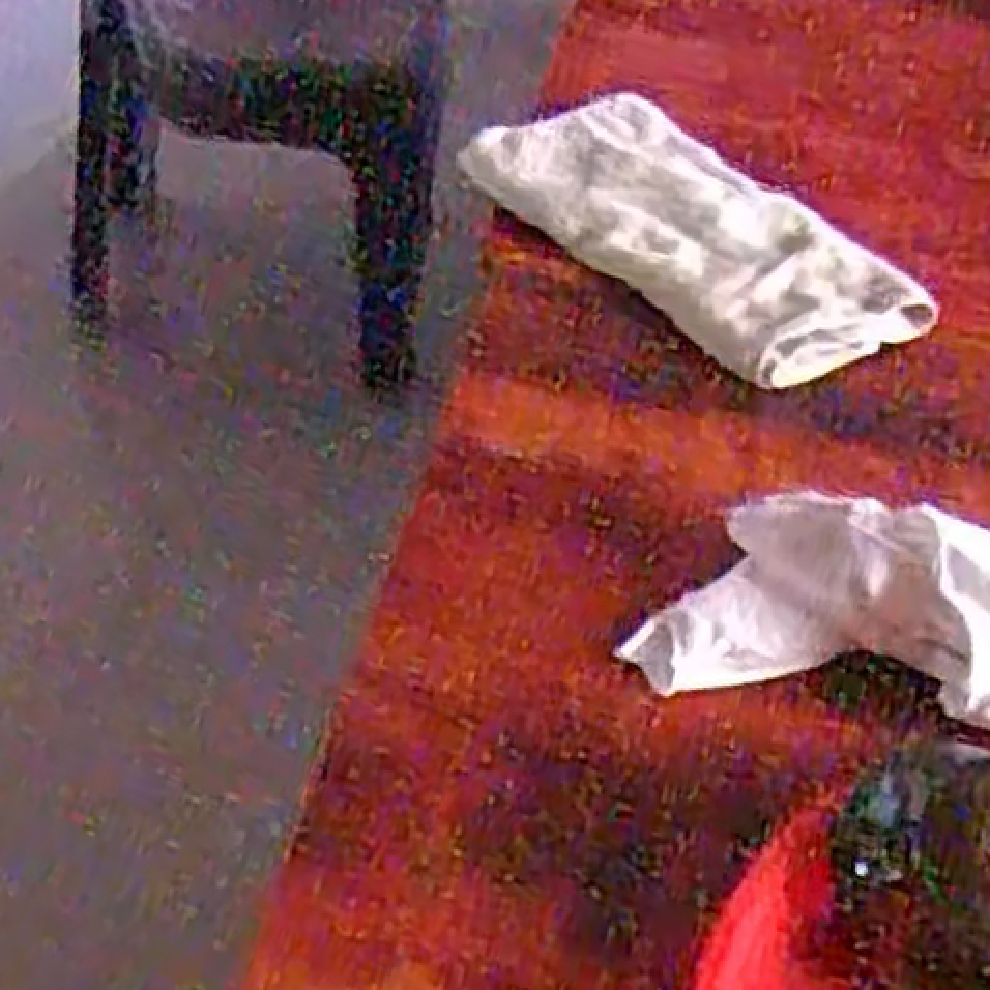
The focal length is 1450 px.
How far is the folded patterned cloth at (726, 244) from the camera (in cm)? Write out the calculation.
Opposite edges: (494, 126), (854, 365)
Real span ≈ 22.0 cm
Apparent span = sqrt((854 - 494)^2 + (365 - 126)^2) = 432 px
Distance from the camera = focal length * real span / apparent span = 1450 * 22.0 / 432 = 73.8 cm
